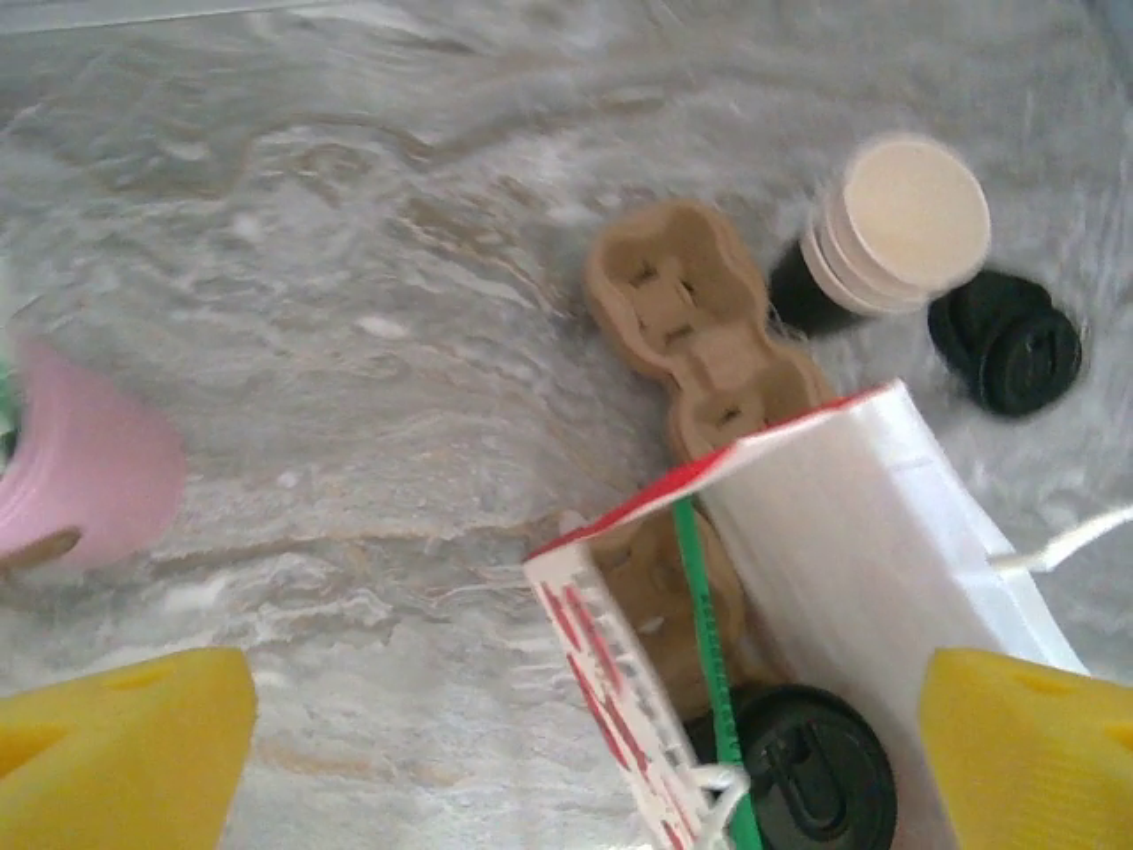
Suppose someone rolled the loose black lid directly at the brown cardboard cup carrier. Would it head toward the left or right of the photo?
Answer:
left
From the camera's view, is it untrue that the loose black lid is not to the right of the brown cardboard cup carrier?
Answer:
yes
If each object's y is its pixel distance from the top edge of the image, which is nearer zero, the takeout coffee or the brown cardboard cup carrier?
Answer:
the brown cardboard cup carrier
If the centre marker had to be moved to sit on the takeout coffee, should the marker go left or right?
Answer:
right
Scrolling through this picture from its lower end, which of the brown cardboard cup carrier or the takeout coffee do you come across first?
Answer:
the takeout coffee
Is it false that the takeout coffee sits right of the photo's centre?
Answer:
no
